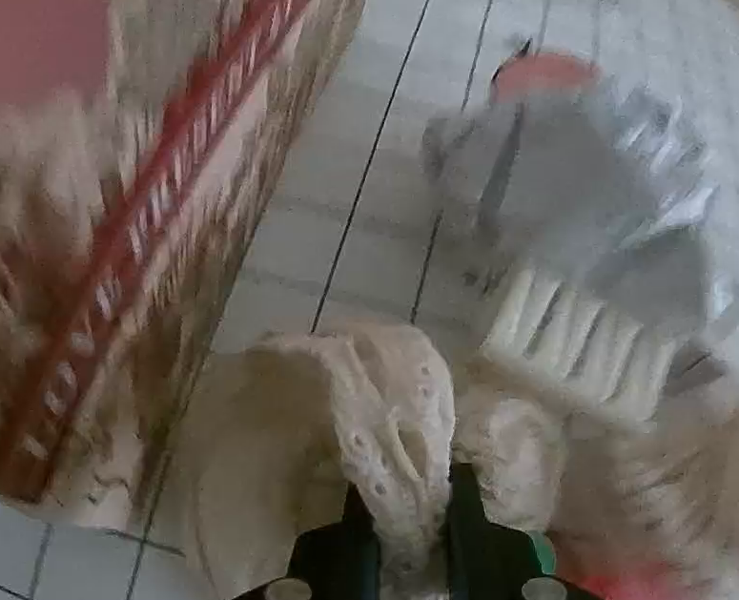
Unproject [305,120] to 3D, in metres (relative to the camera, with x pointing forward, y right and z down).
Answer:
(0.210, -0.024, -0.066)

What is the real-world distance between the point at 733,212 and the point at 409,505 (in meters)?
0.24

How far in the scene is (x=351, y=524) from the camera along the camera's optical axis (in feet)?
0.31

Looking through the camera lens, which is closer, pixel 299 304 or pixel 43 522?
pixel 43 522

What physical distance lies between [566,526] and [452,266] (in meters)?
0.09

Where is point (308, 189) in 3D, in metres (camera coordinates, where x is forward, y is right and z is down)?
(0.205, -0.022, -0.039)

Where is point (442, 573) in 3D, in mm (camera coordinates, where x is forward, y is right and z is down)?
(96, 13, 49)

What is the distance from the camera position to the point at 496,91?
24.1cm

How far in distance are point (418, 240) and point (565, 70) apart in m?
0.13

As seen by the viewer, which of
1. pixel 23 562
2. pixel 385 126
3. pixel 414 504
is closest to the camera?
pixel 414 504

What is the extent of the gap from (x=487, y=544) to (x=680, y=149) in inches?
5.02

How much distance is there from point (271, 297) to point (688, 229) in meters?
0.13

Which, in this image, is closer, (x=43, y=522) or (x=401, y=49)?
(x=43, y=522)

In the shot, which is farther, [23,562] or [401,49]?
[401,49]

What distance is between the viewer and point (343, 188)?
20.7cm

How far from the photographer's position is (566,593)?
0.234ft

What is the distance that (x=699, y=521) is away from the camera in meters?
0.14

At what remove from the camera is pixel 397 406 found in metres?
0.11

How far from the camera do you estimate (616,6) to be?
0.962 feet

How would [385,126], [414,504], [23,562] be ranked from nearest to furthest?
1. [414,504]
2. [23,562]
3. [385,126]

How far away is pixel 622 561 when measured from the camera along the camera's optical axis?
0.462 feet

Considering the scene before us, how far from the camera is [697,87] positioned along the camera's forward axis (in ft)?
0.91

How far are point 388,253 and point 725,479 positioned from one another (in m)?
0.13
